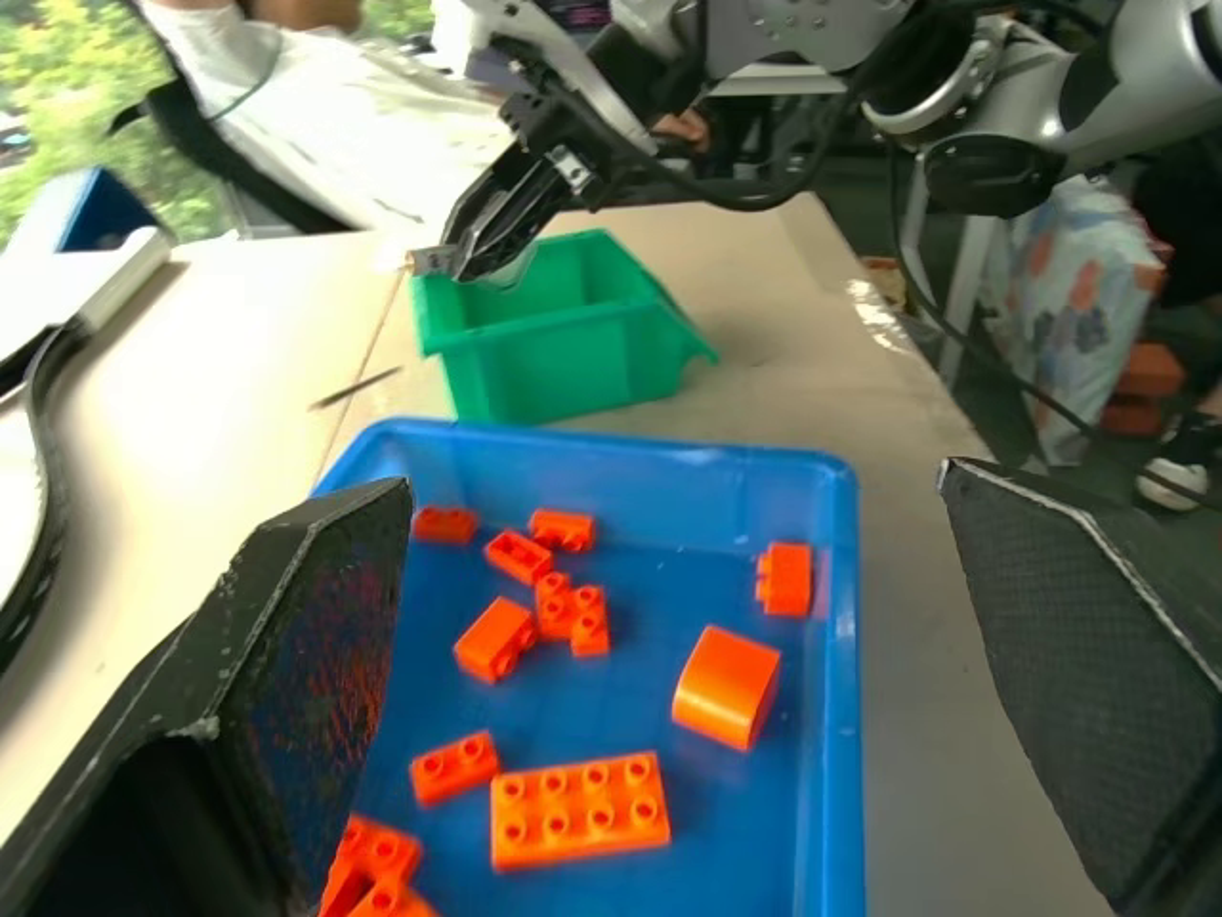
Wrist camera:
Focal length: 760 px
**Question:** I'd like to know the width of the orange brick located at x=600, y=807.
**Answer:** The physical width of the orange brick located at x=600, y=807 comes out to 1.1 inches.

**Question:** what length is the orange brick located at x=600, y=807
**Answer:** Measured end to end, the orange brick located at x=600, y=807 is approximately 2.3 inches.

